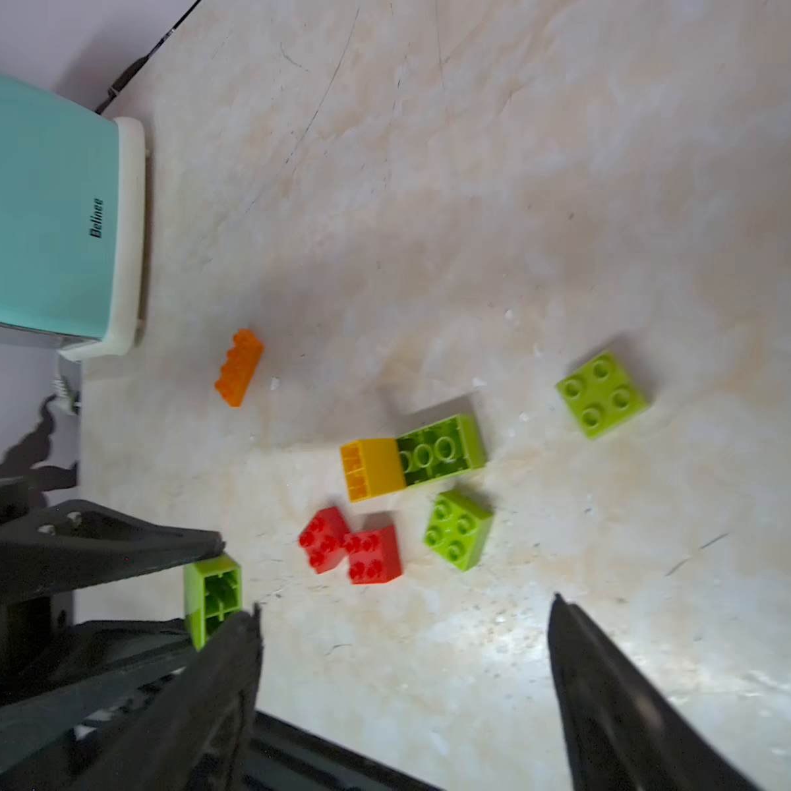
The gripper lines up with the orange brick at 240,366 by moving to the left.
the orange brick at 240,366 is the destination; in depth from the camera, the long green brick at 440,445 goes farther
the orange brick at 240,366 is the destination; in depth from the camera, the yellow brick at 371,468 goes farther
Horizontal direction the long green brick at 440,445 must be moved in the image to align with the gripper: left.
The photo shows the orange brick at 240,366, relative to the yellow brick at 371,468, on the left.
